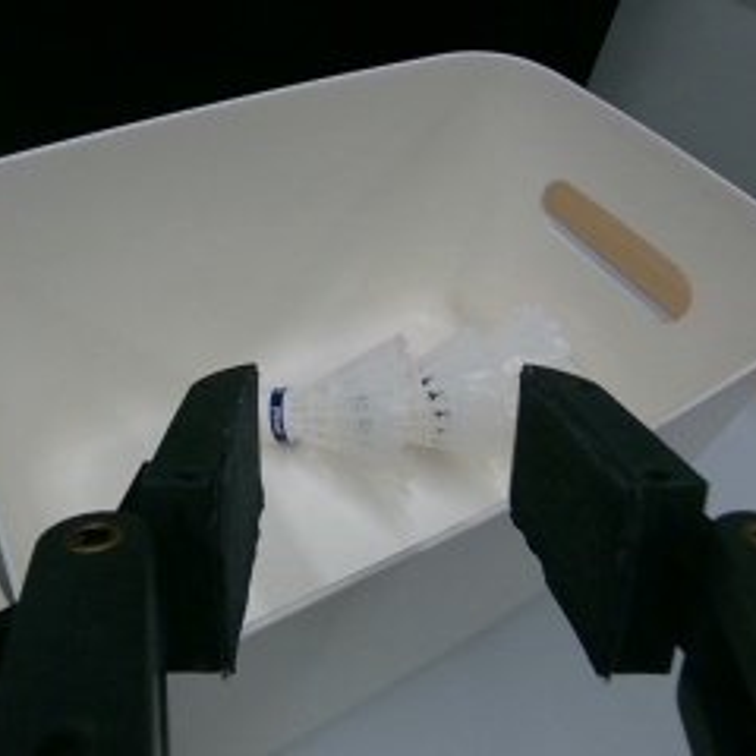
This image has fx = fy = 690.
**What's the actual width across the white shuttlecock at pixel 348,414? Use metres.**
0.039

